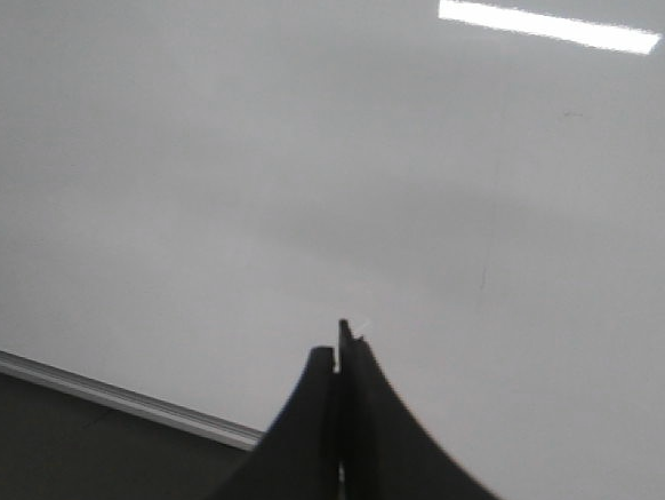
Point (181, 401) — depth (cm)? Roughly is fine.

40

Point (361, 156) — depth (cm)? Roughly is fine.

31

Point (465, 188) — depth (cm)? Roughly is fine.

30

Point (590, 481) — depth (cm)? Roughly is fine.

34

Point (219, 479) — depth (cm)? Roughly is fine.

39

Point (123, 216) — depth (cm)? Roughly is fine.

36

